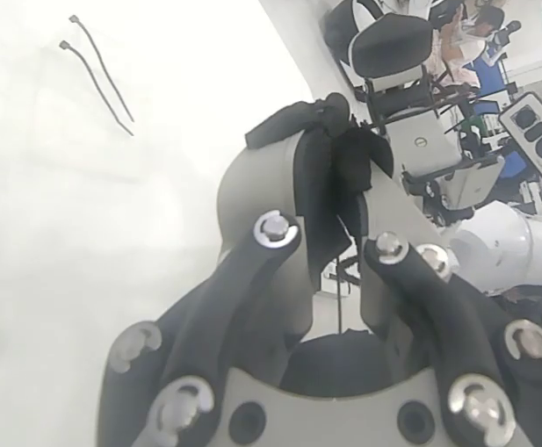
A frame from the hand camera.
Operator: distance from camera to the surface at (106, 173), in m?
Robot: 0.334 m
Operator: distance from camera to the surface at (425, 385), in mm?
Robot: 67 mm
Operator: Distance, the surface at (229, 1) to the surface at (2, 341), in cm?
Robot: 43.7 cm
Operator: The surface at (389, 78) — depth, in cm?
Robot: 21.8 cm
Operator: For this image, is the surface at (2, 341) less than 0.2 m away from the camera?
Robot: No
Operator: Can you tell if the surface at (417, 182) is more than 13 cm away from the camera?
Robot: Yes
